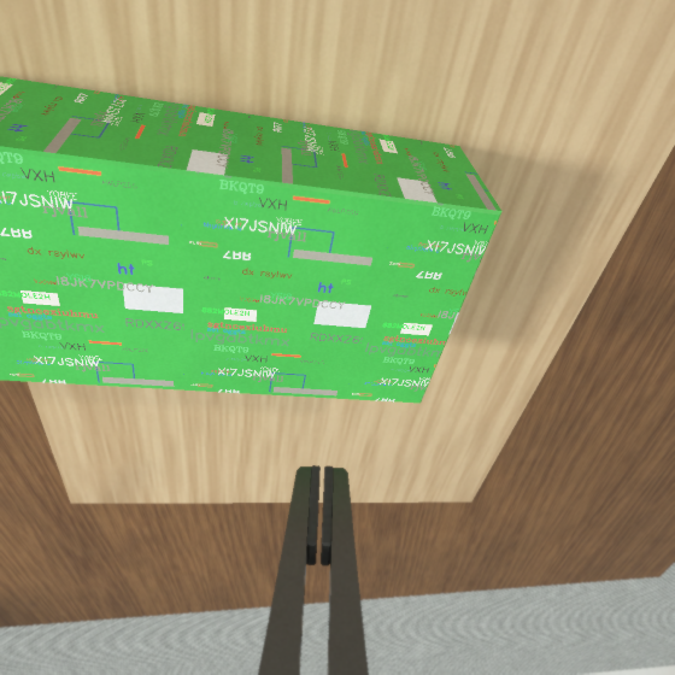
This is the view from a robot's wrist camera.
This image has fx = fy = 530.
| closer to viewer pixel (259, 549) vs the box at (227, 248) | The box at (227, 248) |
| lens-to-pixel (28, 623) distance | 15.2 inches |
| pixel (28, 623) to the box at (227, 248) dist | 15.6 inches |
| more distant of pixel (397, 475) / pixel (204, 359) | Pixel (397, 475) |
| camera range to pixel (329, 105) | 6.2 inches |
| pixel (438, 587) distance from viewpoint | 16.0 inches |
| pixel (40, 158) z-depth | 4.6 inches |
